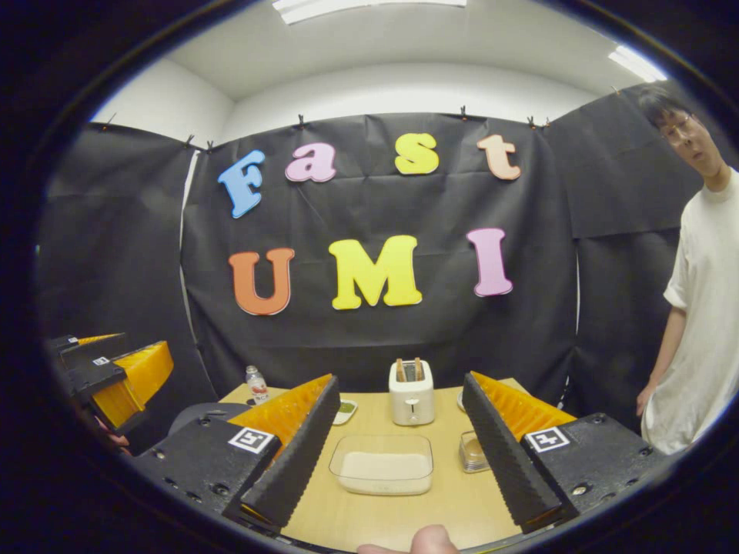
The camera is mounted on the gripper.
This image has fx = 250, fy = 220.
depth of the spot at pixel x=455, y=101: 96.4 cm
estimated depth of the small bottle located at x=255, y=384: 67.6 cm
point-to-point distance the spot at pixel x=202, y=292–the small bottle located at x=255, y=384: 52.1 cm
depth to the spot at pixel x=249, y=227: 96.2 cm
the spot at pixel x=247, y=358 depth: 93.6 cm
